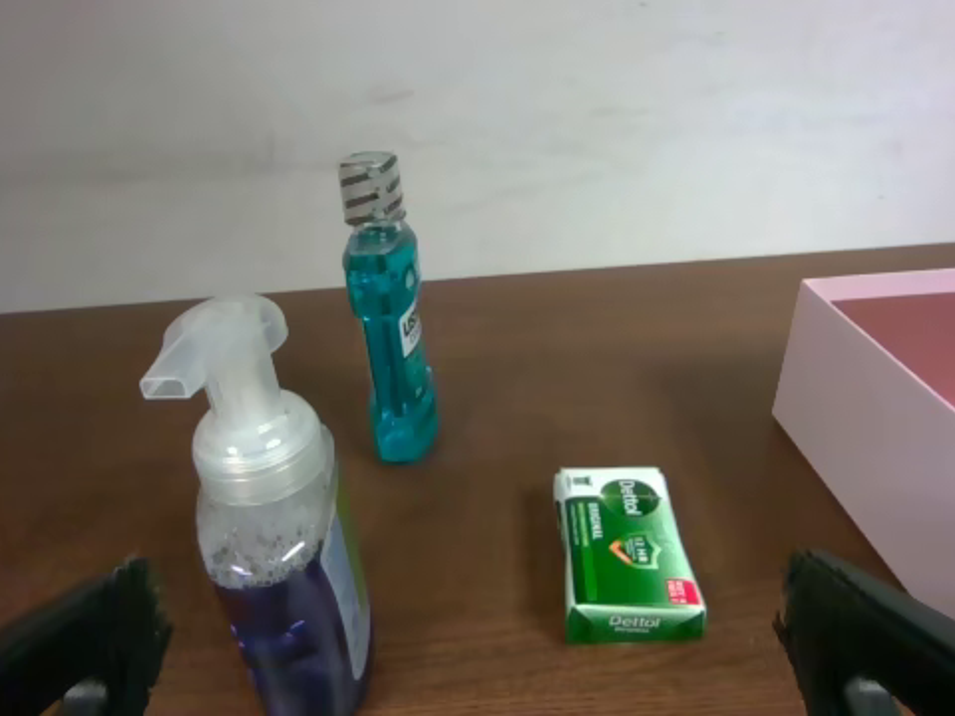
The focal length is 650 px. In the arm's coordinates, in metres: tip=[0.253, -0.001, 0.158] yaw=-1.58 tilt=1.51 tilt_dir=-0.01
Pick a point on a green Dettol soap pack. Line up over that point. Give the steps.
Green Dettol soap pack: at (633, 595)
Spot straight below the gripper: below the image
Error right in the image ≈ 0.056 m
Error up in the image ≈ 0.116 m
Image right, in the arm's axes = (cos(yaw), sin(yaw)) = (cos(-1.58), sin(-1.58)) = (-0.009, -1.000)
Image up, in the arm's axes = (-sin(yaw), cos(yaw)) = (1.000, -0.009)
Move = error right × image right + error up × image up = 0.056 × (-0.009, -1.000) + 0.116 × (1.000, -0.009) = (0.115, -0.057) m
Goal = tip + move = (0.253, -0.001) + (0.115, -0.057) = (0.368, -0.058) m
Length of the move = √(0.115² + (-0.057)²) = 0.128 m
Lined up to begin with (within 0.02 m)? 0.128 ≥ 0.02, so no
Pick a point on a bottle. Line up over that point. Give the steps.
Bottle: at (275, 530)
Spot straight below the gripper: below the image
Error right in the image ≈ -0.064 m
Error up in the image ≈ 0.075 m
Image right, in the arm's axes = (cos(yaw), sin(yaw)) = (cos(-1.58), sin(-1.58)) = (-0.009, -1.000)
Image up, in the arm's axes = (-sin(yaw), cos(yaw)) = (1.000, -0.009)
Move = error right × image right + error up × image up = -0.064 × (-0.009, -1.000) + 0.075 × (1.000, -0.009) = (0.076, 0.063) m
Goal = tip + move = (0.253, -0.001) + (0.076, 0.063) = (0.329, 0.062) m
Length of the move = √(0.076² + 0.063²) = 0.099 m
Lined up to begin with (within 0.02 m)? 0.099 ≥ 0.02, so no
